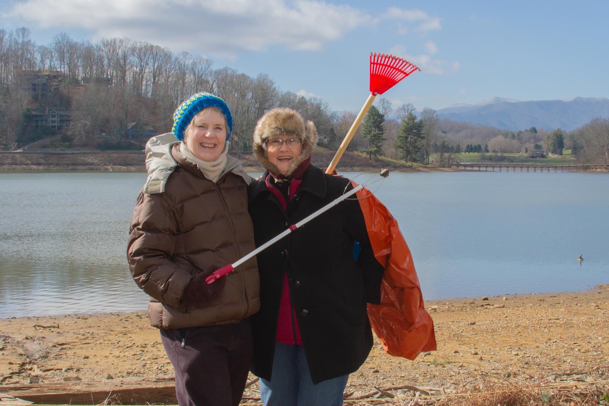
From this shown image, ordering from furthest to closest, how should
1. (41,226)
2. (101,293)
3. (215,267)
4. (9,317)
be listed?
(41,226)
(101,293)
(9,317)
(215,267)

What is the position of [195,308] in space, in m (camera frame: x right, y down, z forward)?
(-0.45, 0.44, 2.39)

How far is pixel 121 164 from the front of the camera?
2781 inches

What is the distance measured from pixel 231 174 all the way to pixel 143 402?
2328 millimetres

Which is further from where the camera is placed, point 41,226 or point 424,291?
point 41,226

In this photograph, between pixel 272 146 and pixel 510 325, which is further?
pixel 510 325

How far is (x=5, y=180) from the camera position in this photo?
51114mm

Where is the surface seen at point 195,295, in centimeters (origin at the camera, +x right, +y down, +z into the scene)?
(-45, 38, 236)

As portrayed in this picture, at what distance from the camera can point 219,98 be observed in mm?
2758

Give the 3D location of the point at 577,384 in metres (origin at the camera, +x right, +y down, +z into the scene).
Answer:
(2.11, 1.40, 4.26)

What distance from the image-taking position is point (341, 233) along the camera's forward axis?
266 centimetres

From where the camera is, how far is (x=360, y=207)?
8.69 ft

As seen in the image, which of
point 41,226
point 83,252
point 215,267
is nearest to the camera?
point 215,267

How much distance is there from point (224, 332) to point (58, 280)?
39.9 ft

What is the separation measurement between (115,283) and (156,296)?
11321 millimetres

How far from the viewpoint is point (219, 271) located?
2393 millimetres

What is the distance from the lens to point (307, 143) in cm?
276

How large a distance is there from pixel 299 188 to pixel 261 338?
0.71 metres

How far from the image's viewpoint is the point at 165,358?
6.75m

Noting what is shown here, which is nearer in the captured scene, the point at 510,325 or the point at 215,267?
the point at 215,267

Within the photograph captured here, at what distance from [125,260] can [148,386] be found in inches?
481

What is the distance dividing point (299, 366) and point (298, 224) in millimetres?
665

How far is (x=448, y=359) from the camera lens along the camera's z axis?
20.0 feet
